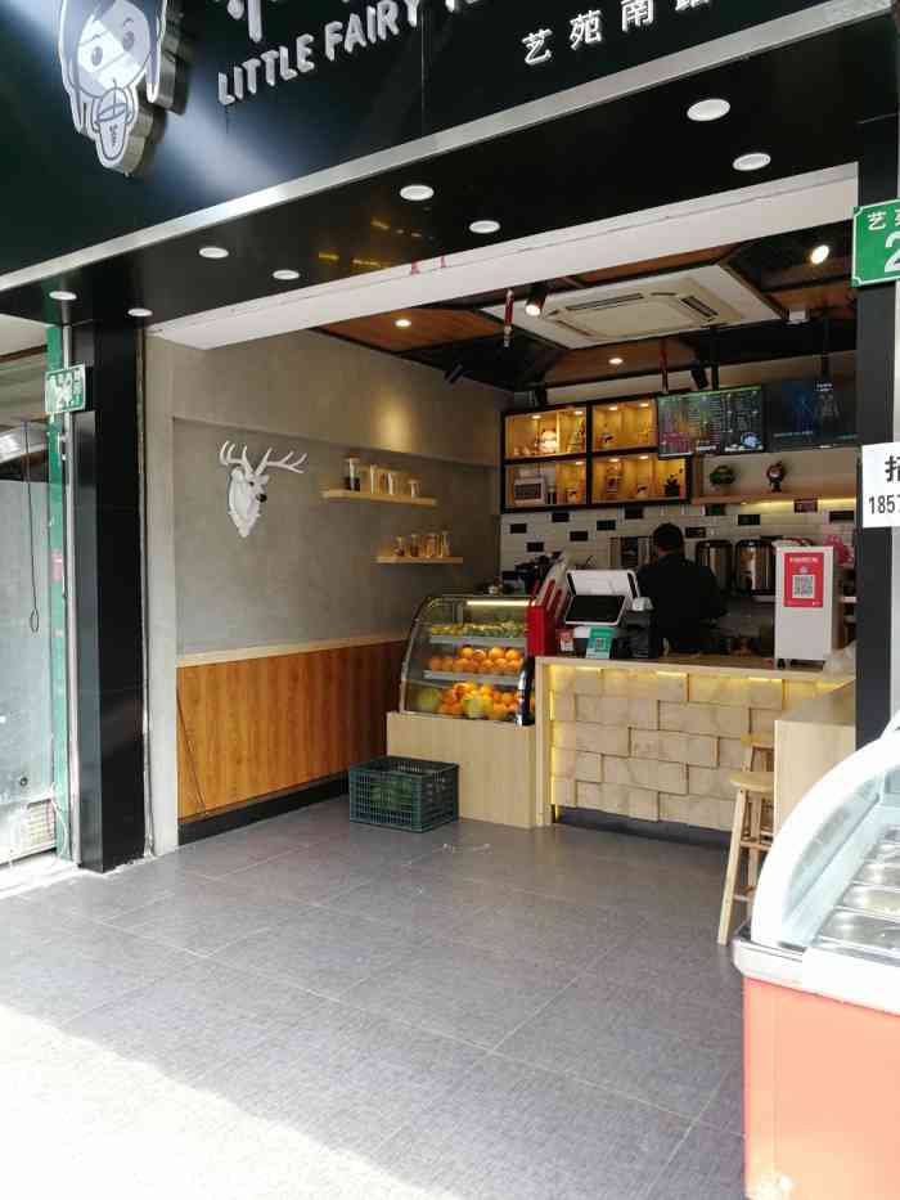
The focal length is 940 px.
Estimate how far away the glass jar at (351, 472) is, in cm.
566.7
